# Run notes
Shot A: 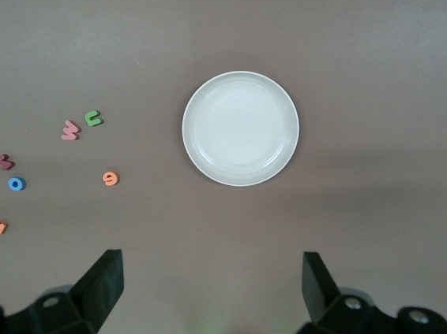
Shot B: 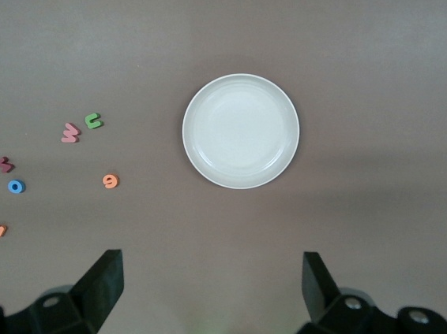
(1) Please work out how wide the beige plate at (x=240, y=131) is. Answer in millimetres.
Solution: about 200 mm
